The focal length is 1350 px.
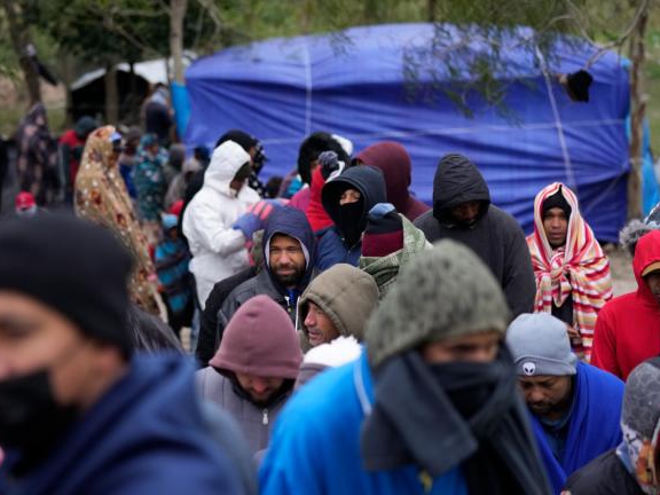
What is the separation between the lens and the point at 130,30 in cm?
2209

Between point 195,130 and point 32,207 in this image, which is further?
point 195,130

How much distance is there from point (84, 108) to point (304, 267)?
20879mm

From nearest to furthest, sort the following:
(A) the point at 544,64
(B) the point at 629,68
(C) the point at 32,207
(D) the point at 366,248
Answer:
(D) the point at 366,248
(C) the point at 32,207
(A) the point at 544,64
(B) the point at 629,68

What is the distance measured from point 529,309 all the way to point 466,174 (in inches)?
28.1

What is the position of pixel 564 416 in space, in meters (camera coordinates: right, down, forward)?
(0.82, 0.59, 4.76)

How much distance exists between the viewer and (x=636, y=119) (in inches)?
604

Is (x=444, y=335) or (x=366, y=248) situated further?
(x=366, y=248)

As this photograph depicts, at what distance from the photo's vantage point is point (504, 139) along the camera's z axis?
15573 mm

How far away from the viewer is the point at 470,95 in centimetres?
1499

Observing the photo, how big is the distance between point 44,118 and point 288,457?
15.0 meters

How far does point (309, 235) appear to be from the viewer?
20.6ft

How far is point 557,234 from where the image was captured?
701 cm

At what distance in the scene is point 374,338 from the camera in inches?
112

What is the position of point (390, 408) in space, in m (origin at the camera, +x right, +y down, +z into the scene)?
(0.12, 0.32, 2.70)

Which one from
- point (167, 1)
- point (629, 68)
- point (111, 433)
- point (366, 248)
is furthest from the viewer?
point (167, 1)

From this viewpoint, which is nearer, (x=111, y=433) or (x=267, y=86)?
(x=111, y=433)

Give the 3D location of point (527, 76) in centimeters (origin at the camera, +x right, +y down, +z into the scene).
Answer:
(211, -183, 1453)

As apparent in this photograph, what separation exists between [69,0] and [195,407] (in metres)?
17.5

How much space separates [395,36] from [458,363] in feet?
44.5

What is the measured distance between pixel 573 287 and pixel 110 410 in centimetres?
516

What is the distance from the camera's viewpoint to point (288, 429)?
298 centimetres

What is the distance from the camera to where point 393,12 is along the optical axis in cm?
1868
